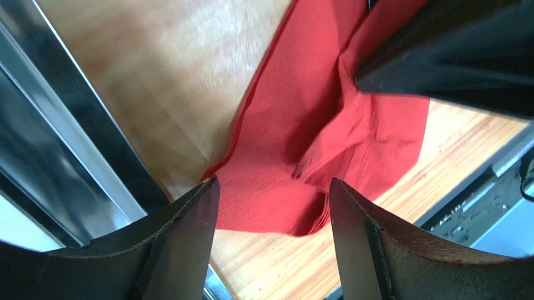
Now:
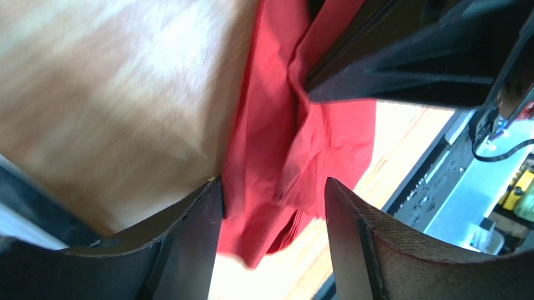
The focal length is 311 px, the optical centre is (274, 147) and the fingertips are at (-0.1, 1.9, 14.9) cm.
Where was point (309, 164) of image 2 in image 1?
[343, 152]
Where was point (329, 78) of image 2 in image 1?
[385, 65]
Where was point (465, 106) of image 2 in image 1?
[525, 115]
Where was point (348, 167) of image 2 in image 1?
[391, 162]
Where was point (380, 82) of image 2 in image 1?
[437, 78]
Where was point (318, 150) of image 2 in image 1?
[359, 139]
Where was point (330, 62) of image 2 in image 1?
[389, 49]
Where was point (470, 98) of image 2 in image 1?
[531, 108]
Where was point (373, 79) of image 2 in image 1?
[430, 73]
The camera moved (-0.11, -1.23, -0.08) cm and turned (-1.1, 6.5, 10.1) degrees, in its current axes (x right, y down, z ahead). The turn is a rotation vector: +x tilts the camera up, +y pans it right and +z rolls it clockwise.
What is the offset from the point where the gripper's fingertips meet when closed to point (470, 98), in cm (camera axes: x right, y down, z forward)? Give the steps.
In image 1: (531, 108)
Lens distortion: small
Without the rotation = (531, 108) rotated by (1.1, -6.5, -10.1) degrees = (467, 67)
Shift in y = 67 − 98 = -31 px
Pixels from centre = 67 − 147 = -80 px
Depth = (focal length × move down − pixels from centre × move ahead) ÷ shift = (311 × (-1.23) − (-80) × (-0.08)) ÷ (-31) = (-382.53 − 6.4) ÷ (-31) = -388.93 ÷ (-31) = 12.5 cm
Right of the camera = (x − centre x) × depth ÷ focal length = (470 − 274) × 12.5 ÷ 311 = 7.9 cm
Down from the camera = (y − centre y) × depth ÷ focal length = (98 − 147) × 12.5 ÷ 311 = -2.0 cm
Offset = (right, down, depth) − fingertips = (7.9, -2.0, 12.5) − (-0.1, 1.9, 14.9) = (8.0, -3.9, -2.4) cm
If I closed now, would that point be between the fingertips? no
